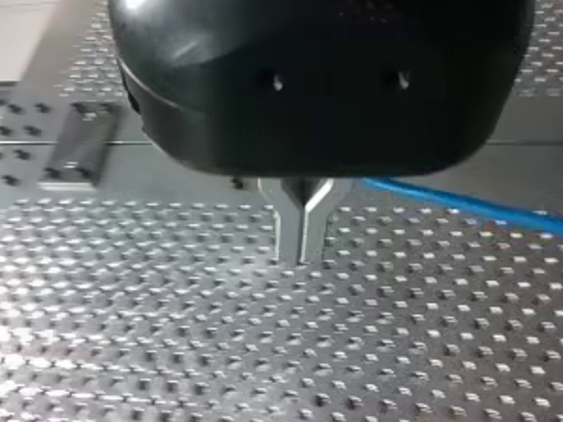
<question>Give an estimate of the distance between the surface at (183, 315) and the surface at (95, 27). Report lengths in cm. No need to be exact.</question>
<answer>38 centimeters</answer>
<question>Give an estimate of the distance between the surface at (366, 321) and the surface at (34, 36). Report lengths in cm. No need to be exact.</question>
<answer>172 centimeters</answer>
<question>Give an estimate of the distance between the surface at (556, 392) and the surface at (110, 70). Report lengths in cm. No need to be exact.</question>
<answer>48 centimeters</answer>
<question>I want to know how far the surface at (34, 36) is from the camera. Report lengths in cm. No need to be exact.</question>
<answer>177 centimeters</answer>
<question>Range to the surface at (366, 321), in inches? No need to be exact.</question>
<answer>15 inches</answer>
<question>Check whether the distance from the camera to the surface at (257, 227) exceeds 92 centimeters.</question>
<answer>no</answer>
